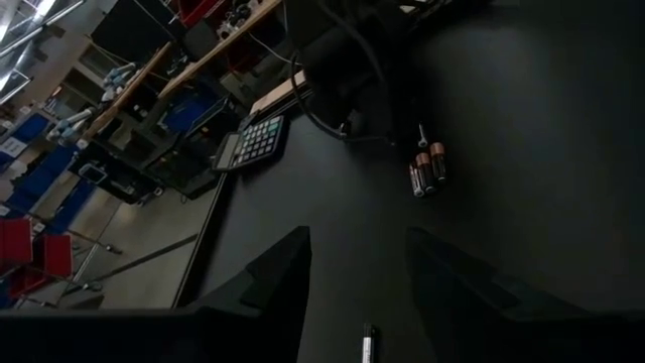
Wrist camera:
Guess how far the spot at pixel (94, 182) is from the lens.
Answer: 3.52 m
Which is closer to the camera if you compare the spot at pixel (182, 97) and the spot at pixel (599, 163)?
Answer: the spot at pixel (599, 163)
Depth-wise, which is further back, the spot at pixel (176, 262) or the spot at pixel (317, 285)?
Answer: the spot at pixel (176, 262)
What is the depth value of the spot at pixel (593, 32)?
Answer: 0.33 m
how about the spot at pixel (83, 114), is it farther than 2 m from the camera
Yes or no?
Answer: yes
Between the spot at pixel (83, 114) and the spot at pixel (599, 163), what's the distance?
Answer: 4.17 m
